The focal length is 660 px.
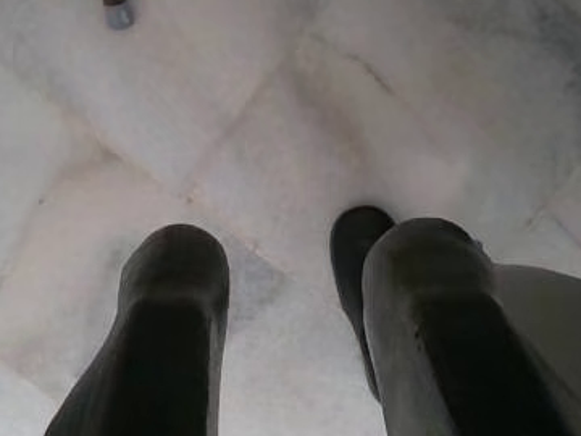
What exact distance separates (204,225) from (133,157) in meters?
0.09

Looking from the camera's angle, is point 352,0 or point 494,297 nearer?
point 494,297

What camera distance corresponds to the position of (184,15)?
1.951 feet

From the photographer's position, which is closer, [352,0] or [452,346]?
[452,346]

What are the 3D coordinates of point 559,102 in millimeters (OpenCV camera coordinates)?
(235, -102, 593)

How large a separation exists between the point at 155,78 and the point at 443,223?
52.3 cm

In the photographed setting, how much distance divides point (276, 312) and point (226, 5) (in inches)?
11.15

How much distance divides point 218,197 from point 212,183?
15mm

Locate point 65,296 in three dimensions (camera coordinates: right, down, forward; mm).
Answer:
(-215, 74, 615)

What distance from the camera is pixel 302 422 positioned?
616mm

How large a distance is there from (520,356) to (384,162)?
534mm

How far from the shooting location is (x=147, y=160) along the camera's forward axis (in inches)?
23.77

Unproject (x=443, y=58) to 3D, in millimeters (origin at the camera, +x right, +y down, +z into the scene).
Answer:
(134, -141, 592)

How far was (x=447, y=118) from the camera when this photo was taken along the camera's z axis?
596mm

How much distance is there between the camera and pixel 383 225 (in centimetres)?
58.9

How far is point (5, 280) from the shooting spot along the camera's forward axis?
617 millimetres

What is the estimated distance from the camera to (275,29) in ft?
1.95

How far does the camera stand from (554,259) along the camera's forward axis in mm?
602

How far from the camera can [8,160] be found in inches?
23.94

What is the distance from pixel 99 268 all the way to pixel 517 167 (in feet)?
1.29

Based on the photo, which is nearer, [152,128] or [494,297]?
[494,297]
